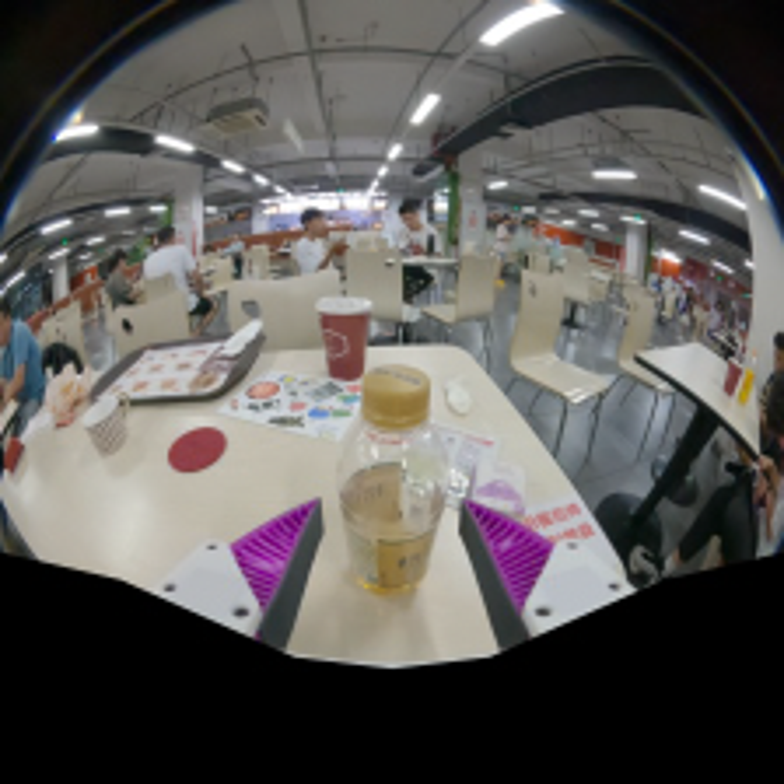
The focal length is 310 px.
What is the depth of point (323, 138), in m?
4.47
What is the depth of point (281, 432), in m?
0.38
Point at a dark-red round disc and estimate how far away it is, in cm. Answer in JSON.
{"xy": [197, 449], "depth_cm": 33.2}
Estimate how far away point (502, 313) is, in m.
4.04
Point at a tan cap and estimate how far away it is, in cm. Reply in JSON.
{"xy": [393, 397], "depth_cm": 12.1}
